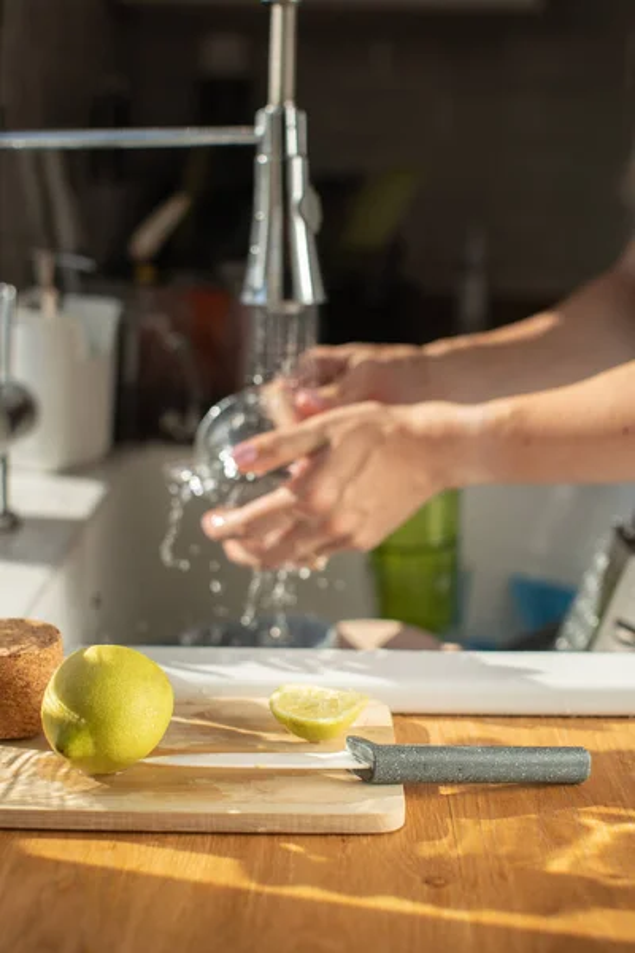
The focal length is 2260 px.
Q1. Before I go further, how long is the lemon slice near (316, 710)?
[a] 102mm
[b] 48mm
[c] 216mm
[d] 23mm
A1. b

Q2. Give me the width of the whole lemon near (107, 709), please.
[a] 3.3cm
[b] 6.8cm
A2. b

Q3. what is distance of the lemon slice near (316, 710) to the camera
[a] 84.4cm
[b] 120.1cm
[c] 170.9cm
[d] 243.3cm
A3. b

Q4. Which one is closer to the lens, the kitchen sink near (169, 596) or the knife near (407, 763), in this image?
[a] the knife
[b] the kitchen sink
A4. a

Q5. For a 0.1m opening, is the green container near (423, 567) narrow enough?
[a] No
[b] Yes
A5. b

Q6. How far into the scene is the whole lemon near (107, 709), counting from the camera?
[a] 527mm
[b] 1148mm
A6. b

